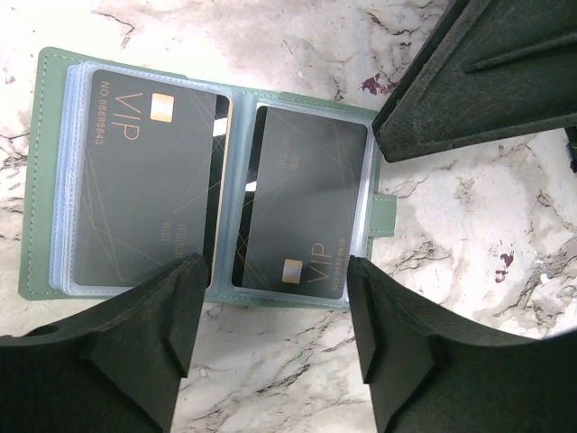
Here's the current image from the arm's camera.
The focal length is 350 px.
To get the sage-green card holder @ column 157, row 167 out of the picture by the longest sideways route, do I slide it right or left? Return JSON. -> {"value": "right"}
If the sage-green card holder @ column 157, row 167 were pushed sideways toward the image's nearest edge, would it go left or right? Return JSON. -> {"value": "left"}
